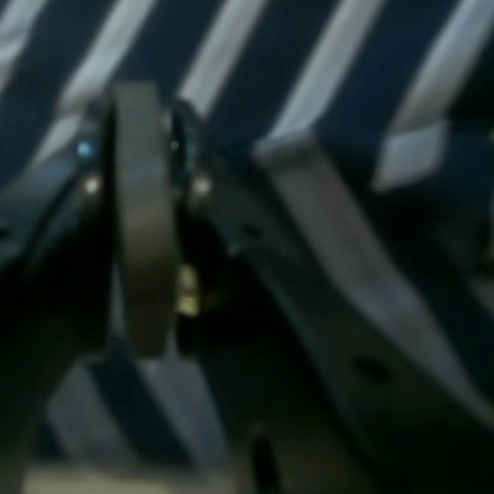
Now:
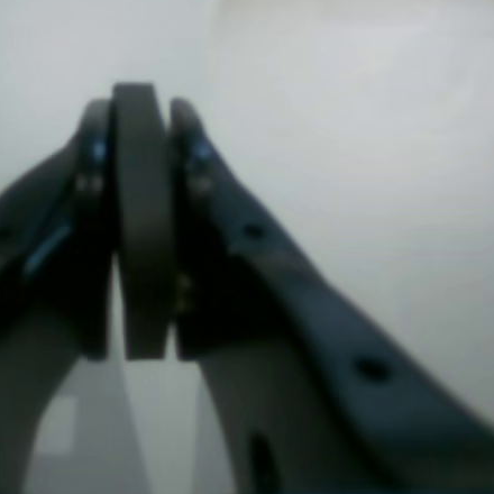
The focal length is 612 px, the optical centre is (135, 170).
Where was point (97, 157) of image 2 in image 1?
on the gripper
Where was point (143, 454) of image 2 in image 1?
out of view
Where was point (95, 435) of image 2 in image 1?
out of view
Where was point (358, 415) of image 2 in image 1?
on the gripper
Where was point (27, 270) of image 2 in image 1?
on the gripper
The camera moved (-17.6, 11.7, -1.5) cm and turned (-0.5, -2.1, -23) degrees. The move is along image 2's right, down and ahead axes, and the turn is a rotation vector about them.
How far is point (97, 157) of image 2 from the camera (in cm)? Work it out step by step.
Match in image 1: it moves with the camera, so can't triangulate
Depth ≈ 10.1 cm
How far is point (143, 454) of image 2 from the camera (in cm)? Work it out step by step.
Match in image 1: out of view, so can't triangulate
Depth ≈ 17.4 cm
